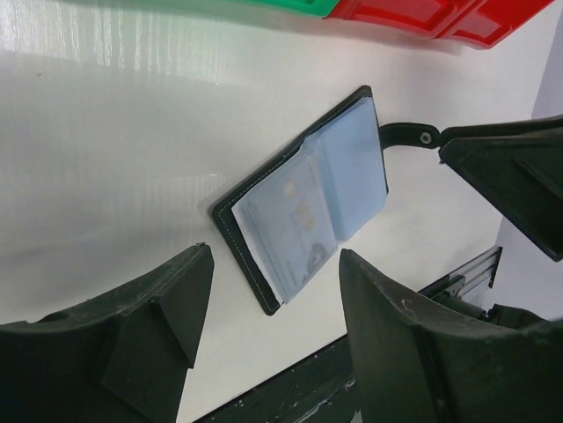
To be level with the wallet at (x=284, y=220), the gripper must still advance 6.1 centimetres.
With respect to the gripper tips, the lateral displacement of the wallet is 0.7 centimetres to the right.
